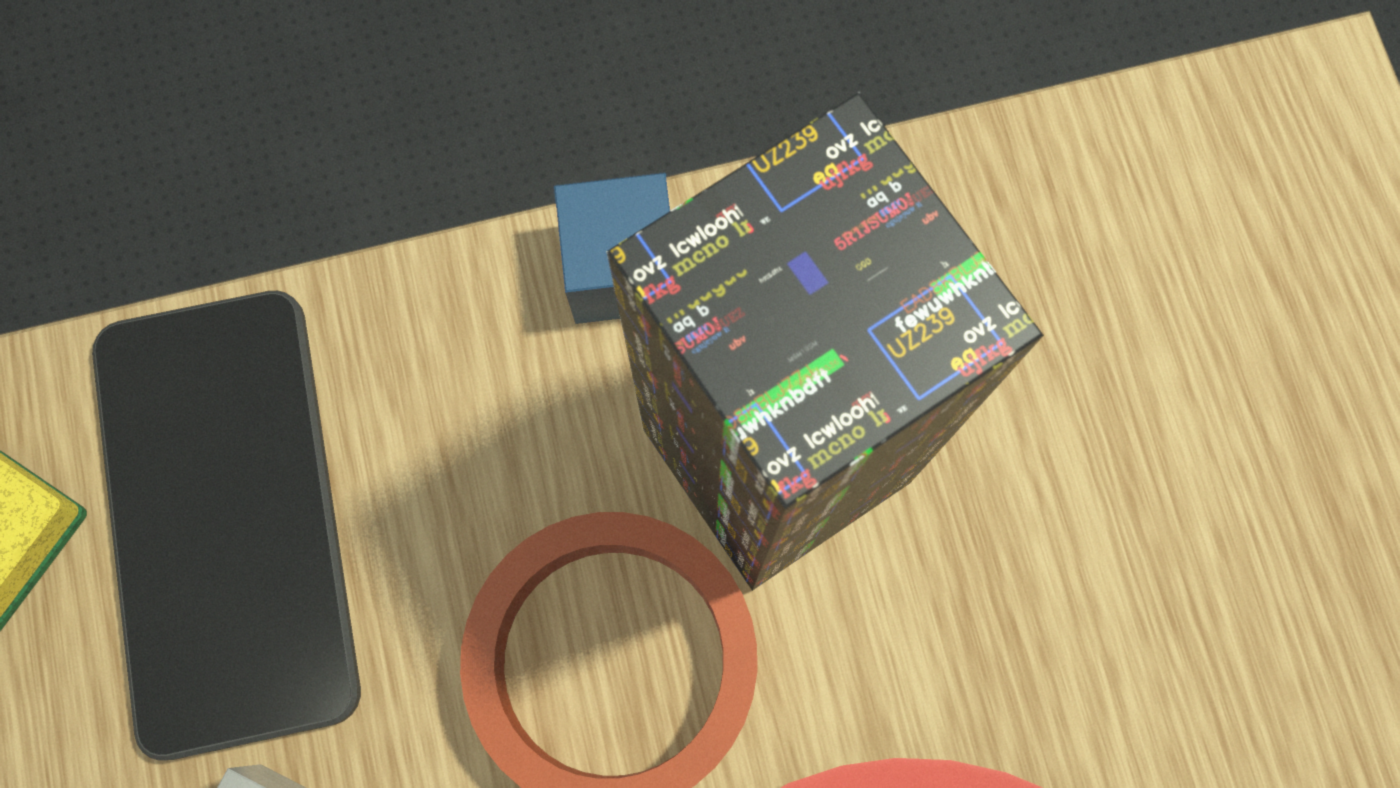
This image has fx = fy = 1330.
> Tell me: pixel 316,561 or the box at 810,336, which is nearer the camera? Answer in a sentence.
That's the box at 810,336.
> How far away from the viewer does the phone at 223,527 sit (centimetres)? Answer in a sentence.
Its depth is about 46.6 centimetres.
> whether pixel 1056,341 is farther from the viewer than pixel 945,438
Yes
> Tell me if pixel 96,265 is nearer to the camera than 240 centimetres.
Yes
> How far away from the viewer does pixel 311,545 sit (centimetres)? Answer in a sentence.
The camera is 46.4 centimetres from pixel 311,545.
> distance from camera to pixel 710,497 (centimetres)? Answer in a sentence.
It's roughly 40.6 centimetres from the lens.
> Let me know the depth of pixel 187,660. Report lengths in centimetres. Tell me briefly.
45.5 centimetres or so.
